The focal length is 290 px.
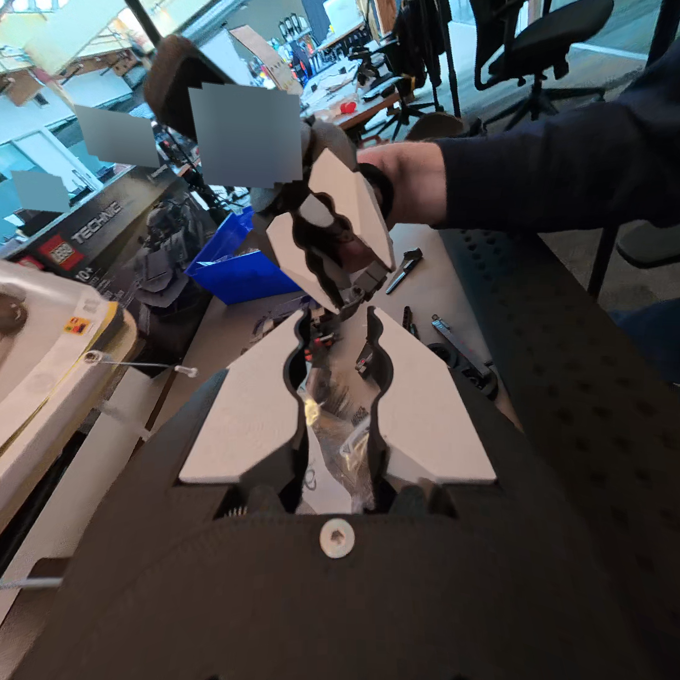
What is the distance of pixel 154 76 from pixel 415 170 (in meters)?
0.207

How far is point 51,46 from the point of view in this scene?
14.159 ft

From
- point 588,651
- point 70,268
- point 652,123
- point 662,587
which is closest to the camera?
point 588,651

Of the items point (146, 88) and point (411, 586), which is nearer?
point (411, 586)

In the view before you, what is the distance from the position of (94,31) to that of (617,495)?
7301 mm

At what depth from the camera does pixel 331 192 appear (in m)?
0.174

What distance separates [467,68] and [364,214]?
13.175 ft

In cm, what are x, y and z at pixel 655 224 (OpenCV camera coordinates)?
(33.4, -12.3, 30.3)

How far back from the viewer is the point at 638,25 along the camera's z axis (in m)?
2.156

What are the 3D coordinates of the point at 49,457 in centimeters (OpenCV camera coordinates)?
(-23.9, 9.6, 23.4)

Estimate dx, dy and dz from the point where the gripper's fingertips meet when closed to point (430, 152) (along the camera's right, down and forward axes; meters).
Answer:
(0.085, -0.161, 0.117)

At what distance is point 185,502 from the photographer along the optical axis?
5.8 centimetres

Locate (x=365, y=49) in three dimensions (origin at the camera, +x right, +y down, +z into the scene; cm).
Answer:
(14.9, -168.4, 165.1)

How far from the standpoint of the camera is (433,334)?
0.338m

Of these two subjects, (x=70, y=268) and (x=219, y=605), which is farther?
(x=70, y=268)

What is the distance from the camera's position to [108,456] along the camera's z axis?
456 mm

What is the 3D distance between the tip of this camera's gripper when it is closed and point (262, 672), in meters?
0.129

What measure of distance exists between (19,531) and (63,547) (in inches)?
34.75

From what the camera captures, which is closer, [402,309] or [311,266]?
[311,266]

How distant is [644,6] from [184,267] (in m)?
4.112

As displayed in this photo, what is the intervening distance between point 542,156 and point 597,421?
9.15 inches

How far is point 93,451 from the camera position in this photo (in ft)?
1.591

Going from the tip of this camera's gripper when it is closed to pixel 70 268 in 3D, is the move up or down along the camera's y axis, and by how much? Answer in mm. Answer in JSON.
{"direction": "up", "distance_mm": 88}

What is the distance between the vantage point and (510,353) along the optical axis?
0.871 ft

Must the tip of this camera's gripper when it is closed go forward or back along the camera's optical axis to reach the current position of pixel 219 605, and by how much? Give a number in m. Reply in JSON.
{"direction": "back", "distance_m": 0.110}

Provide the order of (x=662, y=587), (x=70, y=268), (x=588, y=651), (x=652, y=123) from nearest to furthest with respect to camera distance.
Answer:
(x=588, y=651) → (x=662, y=587) → (x=652, y=123) → (x=70, y=268)

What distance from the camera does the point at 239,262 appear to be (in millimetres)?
479
